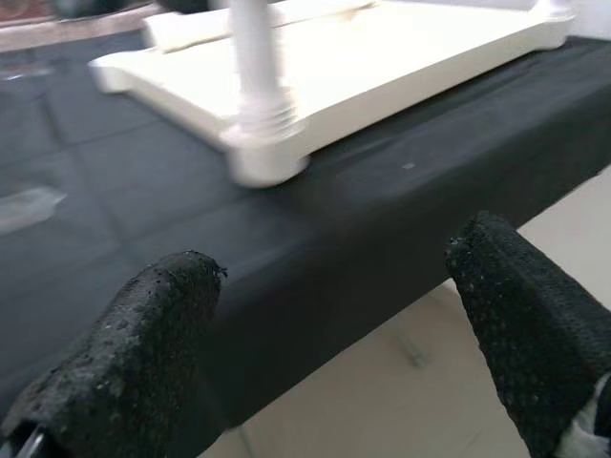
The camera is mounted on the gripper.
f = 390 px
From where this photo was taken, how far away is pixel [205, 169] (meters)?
roughly 0.279 metres
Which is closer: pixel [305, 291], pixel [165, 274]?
pixel [165, 274]
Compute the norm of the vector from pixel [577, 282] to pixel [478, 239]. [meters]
roughly 0.022 metres
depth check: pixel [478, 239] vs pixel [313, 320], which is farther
pixel [313, 320]
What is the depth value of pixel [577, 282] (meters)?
roughly 0.071 metres
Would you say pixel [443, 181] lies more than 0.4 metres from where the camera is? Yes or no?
no
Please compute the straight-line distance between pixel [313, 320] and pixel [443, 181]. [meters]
roughly 0.123 metres
